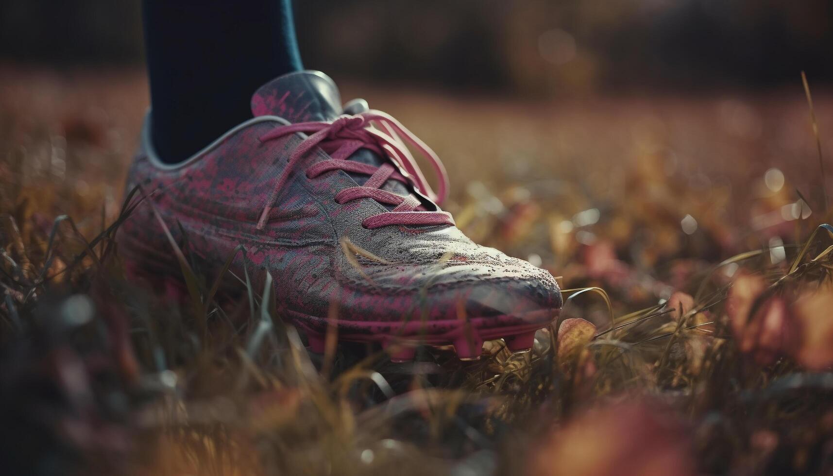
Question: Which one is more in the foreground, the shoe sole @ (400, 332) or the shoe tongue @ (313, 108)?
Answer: The shoe sole is closest.

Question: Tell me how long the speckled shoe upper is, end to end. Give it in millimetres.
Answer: It's about 277 millimetres long.

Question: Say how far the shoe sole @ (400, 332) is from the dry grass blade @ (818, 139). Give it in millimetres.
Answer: It's about 312 millimetres.

